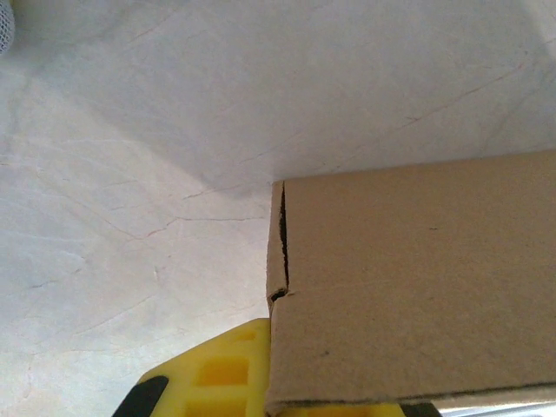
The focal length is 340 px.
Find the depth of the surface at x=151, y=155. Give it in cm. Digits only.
21.6
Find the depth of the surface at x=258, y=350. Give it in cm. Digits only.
7.3
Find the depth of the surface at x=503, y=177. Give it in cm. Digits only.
17.9
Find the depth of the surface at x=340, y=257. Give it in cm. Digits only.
11.2
